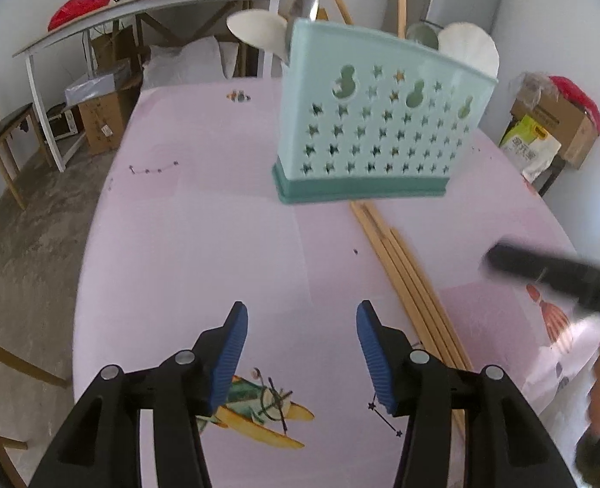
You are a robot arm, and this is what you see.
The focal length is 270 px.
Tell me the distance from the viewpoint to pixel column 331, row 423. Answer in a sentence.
Pixel column 331, row 423 appears at a camera distance of 11.7 centimetres.
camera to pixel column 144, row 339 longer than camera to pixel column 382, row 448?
Yes
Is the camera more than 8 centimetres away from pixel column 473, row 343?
Yes
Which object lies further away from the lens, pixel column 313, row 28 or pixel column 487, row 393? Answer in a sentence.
Between pixel column 313, row 28 and pixel column 487, row 393, the one lying at greater depth is pixel column 313, row 28.
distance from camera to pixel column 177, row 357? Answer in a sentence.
Pixel column 177, row 357 is at a depth of 7.3 centimetres.
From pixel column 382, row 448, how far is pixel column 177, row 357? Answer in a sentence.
The distance from pixel column 382, row 448 to pixel column 177, row 357 is 11.8 centimetres.
